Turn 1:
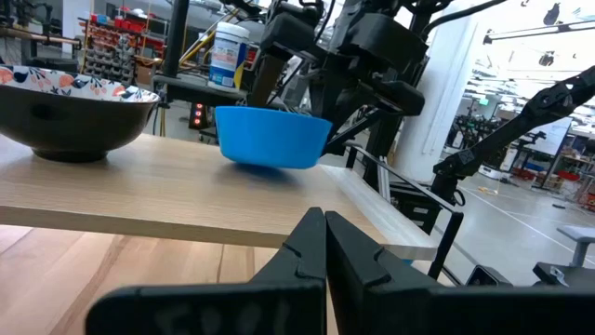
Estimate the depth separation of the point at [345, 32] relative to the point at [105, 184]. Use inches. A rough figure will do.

4

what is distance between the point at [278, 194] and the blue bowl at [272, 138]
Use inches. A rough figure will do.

2

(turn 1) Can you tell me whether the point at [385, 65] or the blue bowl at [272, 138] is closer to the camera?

blue bowl at [272, 138]

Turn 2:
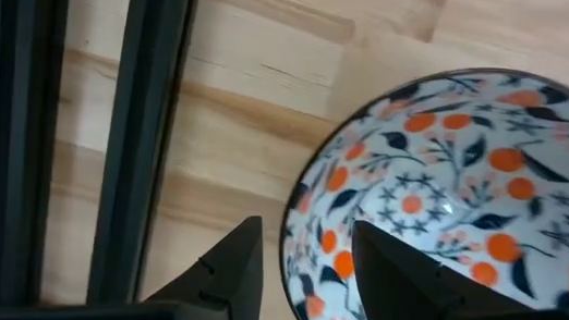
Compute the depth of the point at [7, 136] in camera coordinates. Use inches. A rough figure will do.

6

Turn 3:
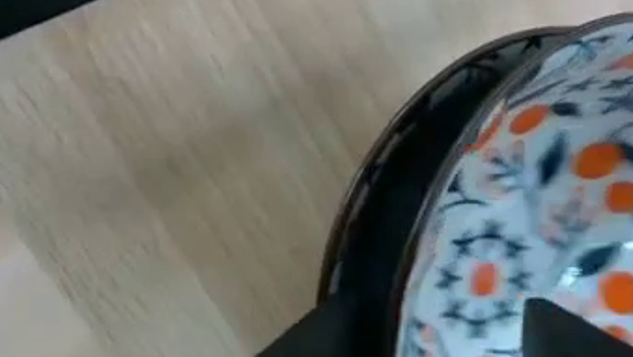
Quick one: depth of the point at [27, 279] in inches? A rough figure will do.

12

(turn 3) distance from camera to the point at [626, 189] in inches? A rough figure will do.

7

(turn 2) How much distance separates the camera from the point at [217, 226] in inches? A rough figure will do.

8

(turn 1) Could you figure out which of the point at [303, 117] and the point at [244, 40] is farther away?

point at [244, 40]

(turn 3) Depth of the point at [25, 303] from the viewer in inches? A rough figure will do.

12

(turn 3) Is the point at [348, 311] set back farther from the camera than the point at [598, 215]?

no

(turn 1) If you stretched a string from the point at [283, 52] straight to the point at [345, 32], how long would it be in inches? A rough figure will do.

3

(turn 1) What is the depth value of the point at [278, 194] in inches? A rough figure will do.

11

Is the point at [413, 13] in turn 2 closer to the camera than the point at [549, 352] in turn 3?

no

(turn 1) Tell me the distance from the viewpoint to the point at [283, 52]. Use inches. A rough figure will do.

13

